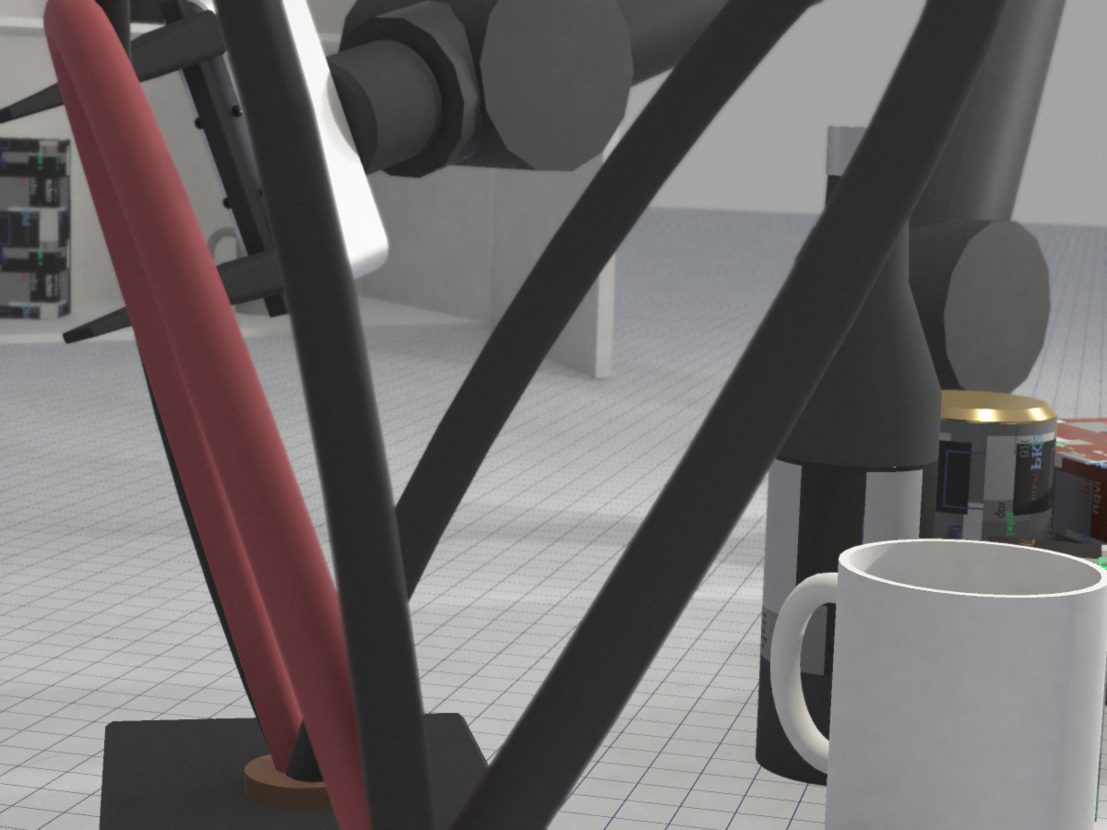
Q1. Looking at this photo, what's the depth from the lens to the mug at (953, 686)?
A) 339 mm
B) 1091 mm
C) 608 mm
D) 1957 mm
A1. C

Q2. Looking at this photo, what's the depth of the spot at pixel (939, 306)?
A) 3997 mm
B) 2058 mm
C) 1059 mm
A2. C

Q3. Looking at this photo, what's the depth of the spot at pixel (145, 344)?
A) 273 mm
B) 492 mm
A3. B

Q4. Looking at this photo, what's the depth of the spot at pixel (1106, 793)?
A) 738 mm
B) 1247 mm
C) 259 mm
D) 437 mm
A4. A

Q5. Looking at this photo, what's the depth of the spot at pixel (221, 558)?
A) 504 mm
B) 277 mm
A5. A

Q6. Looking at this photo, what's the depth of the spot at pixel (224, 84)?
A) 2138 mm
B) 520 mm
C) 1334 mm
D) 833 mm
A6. D

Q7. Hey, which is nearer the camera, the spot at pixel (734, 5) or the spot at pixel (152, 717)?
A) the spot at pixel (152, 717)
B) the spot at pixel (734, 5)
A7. B

